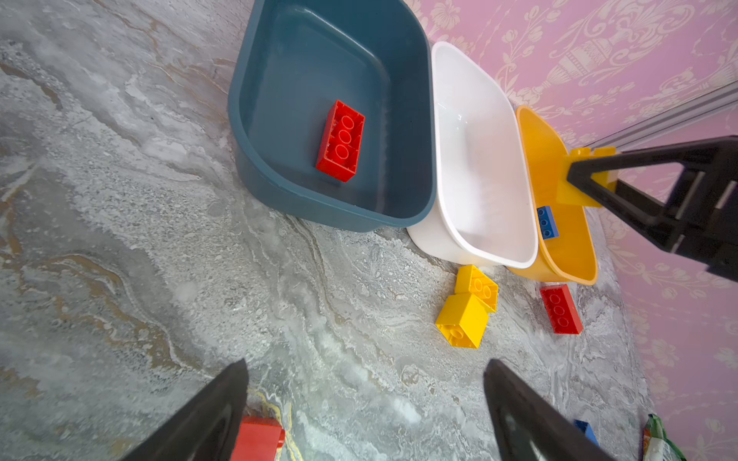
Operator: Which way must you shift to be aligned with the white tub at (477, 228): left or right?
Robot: Right
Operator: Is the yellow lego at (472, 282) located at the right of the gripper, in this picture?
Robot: Yes
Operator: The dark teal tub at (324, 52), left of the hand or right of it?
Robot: Left
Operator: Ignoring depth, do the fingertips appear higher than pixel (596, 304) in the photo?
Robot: No
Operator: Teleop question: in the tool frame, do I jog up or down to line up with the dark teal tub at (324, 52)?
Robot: Up
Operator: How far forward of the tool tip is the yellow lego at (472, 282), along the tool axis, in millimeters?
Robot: 167 mm
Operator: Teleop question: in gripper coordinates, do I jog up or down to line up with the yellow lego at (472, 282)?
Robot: Down
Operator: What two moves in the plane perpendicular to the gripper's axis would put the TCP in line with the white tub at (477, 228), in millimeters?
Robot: Right 154 mm and down 71 mm
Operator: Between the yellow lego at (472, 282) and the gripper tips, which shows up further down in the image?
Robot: The gripper tips
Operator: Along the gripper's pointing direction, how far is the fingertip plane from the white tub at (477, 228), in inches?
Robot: 9.7 in
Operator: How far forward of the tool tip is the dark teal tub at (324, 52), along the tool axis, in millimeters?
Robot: 268 mm
